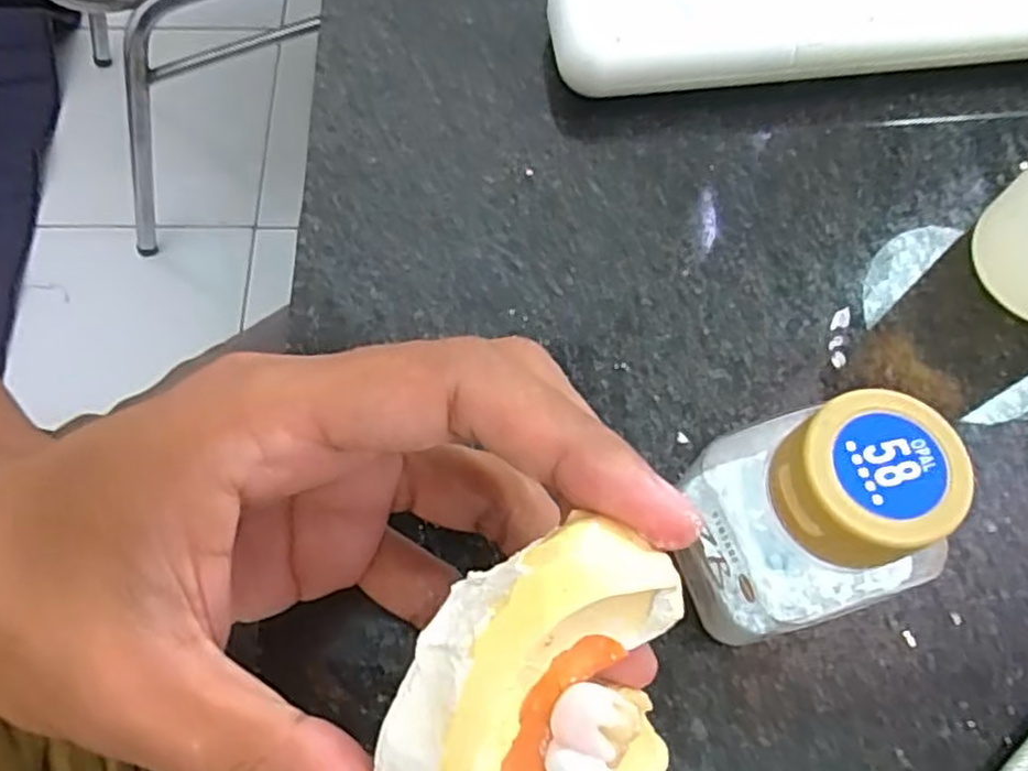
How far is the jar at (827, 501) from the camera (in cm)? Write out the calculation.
Edge pixels: (676, 561), (970, 458)
Actual size ≈ 6.7 cm
Size in the image = √((970 − 676)² + (561 − 458)²) = 312 px
Focal length ≈ 750 px
Distance = focal length × actual size ÷ size in the image = 750 × 6.7 ÷ 312 = 16.1 cm
